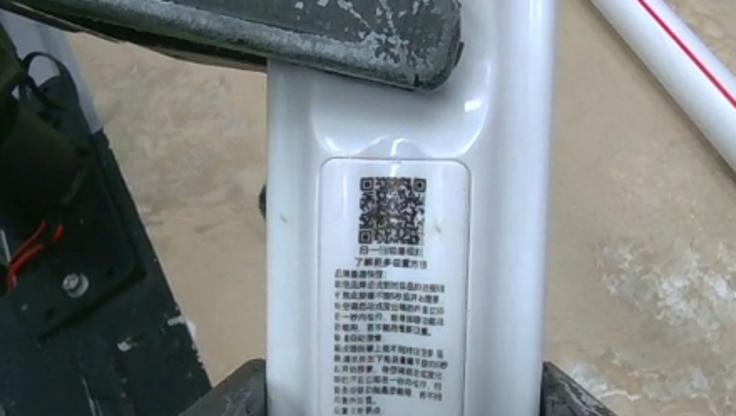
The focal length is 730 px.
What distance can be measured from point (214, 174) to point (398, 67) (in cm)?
32.6

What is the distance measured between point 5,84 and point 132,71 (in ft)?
0.409

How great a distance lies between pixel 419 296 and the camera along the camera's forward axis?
0.377 ft

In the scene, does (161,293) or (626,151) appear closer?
(626,151)

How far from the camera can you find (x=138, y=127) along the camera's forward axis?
46.7 centimetres

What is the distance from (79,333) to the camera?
396 millimetres

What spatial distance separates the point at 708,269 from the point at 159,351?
0.865 ft

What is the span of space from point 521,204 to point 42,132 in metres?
0.378

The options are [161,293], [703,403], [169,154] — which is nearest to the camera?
[703,403]

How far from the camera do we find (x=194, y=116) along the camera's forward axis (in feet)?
1.487

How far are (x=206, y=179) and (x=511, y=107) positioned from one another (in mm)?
327

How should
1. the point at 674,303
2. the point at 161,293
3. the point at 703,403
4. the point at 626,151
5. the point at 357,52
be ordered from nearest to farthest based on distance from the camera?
1. the point at 357,52
2. the point at 703,403
3. the point at 674,303
4. the point at 626,151
5. the point at 161,293

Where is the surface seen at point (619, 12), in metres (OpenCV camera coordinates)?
(0.121, -0.094, 0.348)

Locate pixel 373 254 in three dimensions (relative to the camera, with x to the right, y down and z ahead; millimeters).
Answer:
(1, 8, 117)

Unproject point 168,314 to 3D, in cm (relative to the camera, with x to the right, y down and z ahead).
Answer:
(-10.4, 5.6, 38.3)

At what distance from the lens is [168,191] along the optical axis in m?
0.427

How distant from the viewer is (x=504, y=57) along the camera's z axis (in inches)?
4.47

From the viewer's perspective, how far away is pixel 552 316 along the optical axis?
0.989 feet

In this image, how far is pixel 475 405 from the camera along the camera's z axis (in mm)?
114

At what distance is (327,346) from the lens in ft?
0.390

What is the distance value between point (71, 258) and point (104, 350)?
6.4 centimetres

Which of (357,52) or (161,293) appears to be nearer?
(357,52)
